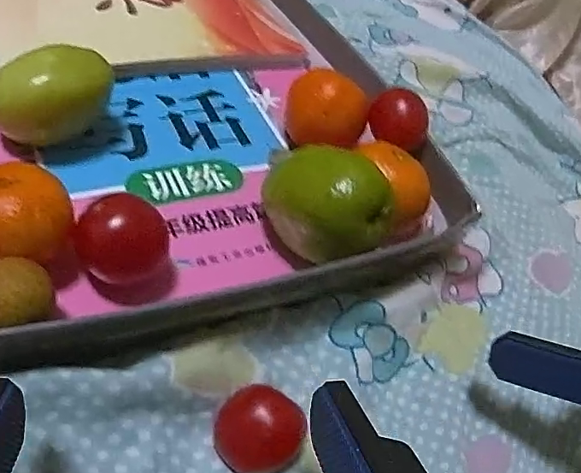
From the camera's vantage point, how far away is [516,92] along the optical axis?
0.365m

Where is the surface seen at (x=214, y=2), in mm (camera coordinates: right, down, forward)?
(-42, -146, 303)

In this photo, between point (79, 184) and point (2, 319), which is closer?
point (2, 319)

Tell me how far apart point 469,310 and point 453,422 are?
6.2cm

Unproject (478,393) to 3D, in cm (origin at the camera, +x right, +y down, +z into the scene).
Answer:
(8.5, 6.6, 21.4)

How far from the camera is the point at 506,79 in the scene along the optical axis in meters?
0.412

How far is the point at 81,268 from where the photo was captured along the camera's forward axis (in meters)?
0.170

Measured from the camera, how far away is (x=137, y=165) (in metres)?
0.211

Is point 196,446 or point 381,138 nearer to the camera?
point 196,446

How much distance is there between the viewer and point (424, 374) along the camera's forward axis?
8.38 inches

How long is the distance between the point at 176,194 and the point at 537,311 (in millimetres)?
195

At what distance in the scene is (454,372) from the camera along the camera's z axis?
218 mm

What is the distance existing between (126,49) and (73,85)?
2.80 inches

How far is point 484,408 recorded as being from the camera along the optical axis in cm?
21.1

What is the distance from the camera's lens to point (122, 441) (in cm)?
14.7

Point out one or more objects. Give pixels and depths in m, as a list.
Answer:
- shallow grey box (183, 304): 0.147 m
- small yellow-brown fruit (14, 294): 0.128 m
- loose red tomato (259, 430): 0.154 m

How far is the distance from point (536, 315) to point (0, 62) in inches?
11.62

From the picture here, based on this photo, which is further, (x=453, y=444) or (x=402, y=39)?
(x=402, y=39)
